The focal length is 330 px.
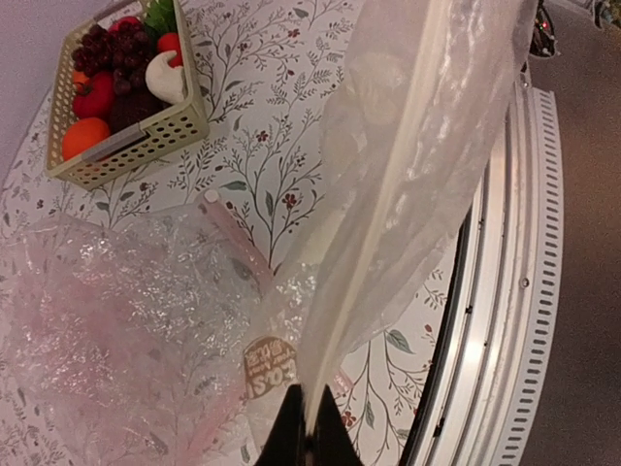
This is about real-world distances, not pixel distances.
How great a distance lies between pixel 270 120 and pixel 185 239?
0.170 metres

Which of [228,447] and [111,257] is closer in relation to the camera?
[228,447]

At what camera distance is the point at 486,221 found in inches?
12.83

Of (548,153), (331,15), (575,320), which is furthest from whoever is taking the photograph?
(331,15)

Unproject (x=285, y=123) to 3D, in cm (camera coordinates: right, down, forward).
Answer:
(-2.6, -12.4, 37.7)

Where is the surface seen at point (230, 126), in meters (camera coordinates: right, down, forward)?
(-0.094, -0.124, 0.384)

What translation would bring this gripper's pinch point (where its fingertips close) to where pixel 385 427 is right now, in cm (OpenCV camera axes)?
(7.7, 14.6, 18.8)

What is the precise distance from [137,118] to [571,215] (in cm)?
53.0

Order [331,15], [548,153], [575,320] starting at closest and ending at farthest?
[575,320] → [548,153] → [331,15]

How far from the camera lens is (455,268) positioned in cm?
31.8

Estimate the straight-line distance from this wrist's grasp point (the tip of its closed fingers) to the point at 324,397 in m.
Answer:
0.015

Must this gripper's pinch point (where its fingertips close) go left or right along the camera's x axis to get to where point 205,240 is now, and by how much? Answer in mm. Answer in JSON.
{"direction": "left", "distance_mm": 111}

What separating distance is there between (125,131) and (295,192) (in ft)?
0.640

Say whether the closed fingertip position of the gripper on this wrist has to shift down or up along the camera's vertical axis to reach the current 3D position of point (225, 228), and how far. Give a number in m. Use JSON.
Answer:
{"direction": "up", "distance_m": 0.052}

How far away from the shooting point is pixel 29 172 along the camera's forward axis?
409mm

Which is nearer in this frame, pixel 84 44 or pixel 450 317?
pixel 450 317

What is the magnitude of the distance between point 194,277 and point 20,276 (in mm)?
308

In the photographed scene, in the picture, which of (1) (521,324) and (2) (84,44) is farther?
(2) (84,44)

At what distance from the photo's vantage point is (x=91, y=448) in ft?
0.962

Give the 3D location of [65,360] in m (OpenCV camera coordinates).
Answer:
(-0.312, 0.170, 0.325)

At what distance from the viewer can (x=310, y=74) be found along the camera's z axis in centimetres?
39.5

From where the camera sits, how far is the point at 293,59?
404mm

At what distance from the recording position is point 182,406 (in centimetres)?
30.3

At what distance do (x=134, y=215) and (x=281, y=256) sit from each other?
0.630 feet

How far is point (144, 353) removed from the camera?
32.1 cm

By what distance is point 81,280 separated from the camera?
35.1 centimetres

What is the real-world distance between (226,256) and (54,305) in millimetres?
263
